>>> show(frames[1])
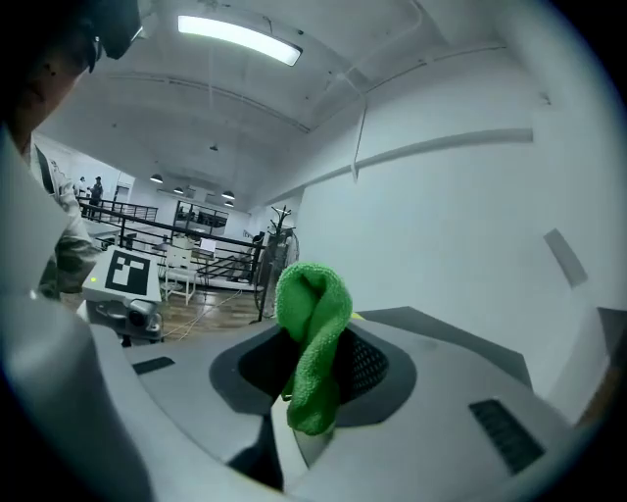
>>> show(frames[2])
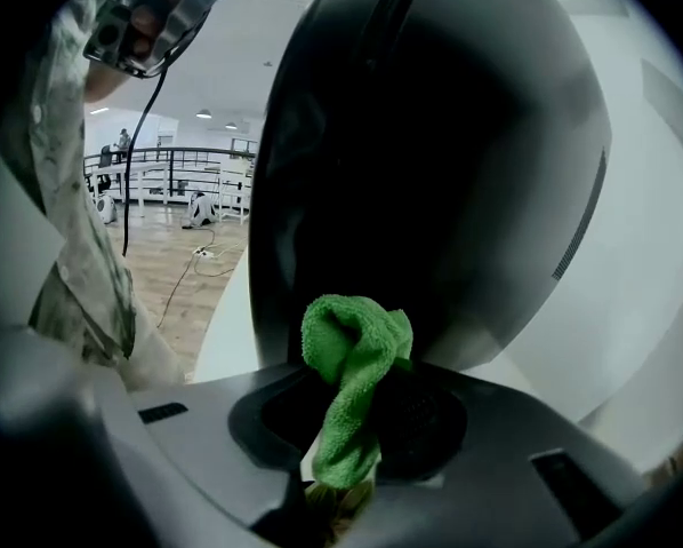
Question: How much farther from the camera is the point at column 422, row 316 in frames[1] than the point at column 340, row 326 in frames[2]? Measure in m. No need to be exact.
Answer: 0.3

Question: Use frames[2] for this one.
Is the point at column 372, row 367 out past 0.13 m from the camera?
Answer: no

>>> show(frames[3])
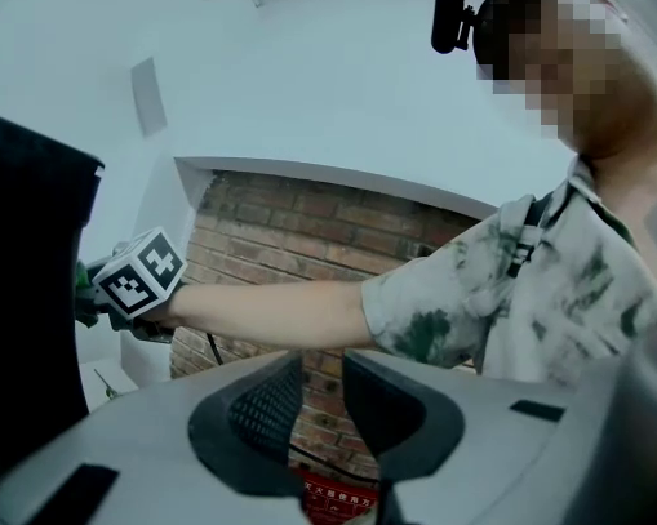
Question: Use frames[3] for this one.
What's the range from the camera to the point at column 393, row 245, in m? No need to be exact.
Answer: 0.5

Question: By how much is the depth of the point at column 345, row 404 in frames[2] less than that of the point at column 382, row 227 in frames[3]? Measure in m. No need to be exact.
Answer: 0.4

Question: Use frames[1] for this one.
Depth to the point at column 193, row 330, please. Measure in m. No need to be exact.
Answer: 1.3

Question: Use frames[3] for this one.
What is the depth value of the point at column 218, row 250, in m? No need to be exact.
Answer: 0.6

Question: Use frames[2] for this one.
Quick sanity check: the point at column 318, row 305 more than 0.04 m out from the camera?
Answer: yes

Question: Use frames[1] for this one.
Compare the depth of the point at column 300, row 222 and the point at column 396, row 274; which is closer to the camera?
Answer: point at column 396, row 274

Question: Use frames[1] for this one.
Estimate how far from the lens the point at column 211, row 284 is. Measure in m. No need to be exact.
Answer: 2.6

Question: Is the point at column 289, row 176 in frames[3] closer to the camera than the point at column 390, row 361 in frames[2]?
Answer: no

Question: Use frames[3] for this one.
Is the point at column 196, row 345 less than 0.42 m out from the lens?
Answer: no

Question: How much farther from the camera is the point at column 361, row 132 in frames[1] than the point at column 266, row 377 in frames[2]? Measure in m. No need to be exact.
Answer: 1.1

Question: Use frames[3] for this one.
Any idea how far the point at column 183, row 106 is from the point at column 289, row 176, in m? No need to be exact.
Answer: 0.4

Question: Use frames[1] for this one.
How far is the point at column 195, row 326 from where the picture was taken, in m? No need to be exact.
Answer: 1.4

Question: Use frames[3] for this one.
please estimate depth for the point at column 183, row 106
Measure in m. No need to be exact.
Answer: 0.4

